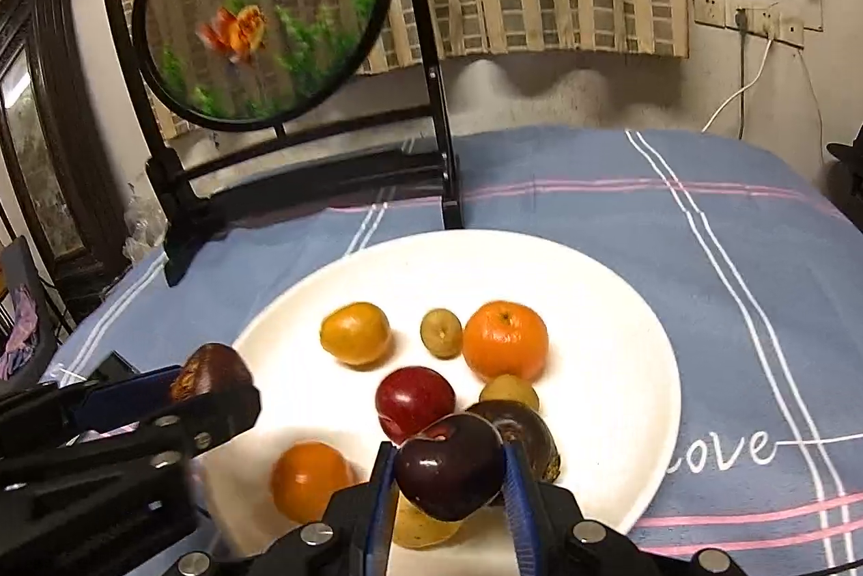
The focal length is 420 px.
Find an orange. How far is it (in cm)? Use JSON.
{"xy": [502, 335], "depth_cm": 20.6}
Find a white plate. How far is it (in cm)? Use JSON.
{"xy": [609, 384], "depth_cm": 20.8}
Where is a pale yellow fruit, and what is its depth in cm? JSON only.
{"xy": [416, 529], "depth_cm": 15.0}
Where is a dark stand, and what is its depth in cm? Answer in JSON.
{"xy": [195, 221], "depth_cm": 44.1}
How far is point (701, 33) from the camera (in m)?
0.654
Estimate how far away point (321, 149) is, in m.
1.030
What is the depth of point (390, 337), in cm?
24.8
